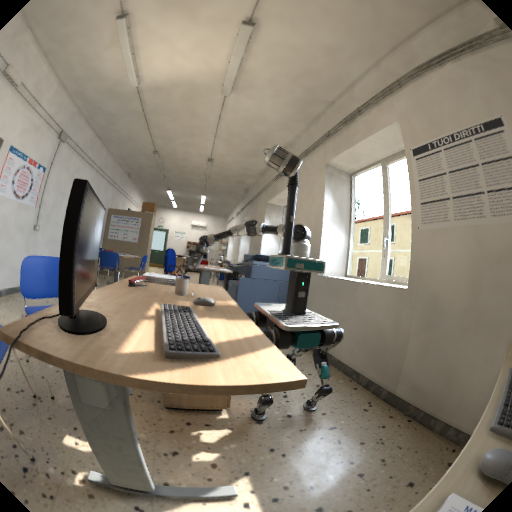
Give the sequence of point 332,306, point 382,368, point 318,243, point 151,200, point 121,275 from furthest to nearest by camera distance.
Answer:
point 151,200 > point 121,275 > point 318,243 > point 332,306 > point 382,368

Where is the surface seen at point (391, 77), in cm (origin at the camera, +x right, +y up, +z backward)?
(138.7, 182.7, -119.6)

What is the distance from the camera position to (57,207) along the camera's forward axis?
2523 millimetres

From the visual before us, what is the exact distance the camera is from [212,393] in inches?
12.89

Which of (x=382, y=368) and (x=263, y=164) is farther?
(x=263, y=164)

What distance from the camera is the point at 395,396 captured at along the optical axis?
3.363 ft

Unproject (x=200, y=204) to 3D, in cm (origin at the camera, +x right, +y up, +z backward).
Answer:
(-267.3, 248.0, -944.8)

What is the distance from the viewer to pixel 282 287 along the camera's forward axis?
2.596m

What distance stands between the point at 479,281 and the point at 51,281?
9.235 feet

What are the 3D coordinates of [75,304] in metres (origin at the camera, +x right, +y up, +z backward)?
(-0.390, -0.105, -0.314)

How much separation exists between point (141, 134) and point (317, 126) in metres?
3.591

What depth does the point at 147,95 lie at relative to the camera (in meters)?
2.269

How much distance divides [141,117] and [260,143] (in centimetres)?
246.9

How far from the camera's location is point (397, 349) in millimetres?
1168

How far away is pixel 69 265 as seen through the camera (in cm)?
29.3

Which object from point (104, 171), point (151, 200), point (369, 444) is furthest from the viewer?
point (151, 200)

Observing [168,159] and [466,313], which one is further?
[168,159]

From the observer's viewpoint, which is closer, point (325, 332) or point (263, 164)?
point (325, 332)

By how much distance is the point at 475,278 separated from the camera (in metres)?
0.695

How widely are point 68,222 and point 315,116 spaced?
11.444 ft

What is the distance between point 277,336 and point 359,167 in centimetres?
244.3

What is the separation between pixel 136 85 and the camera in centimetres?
190.0

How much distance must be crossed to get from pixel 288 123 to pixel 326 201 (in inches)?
67.37
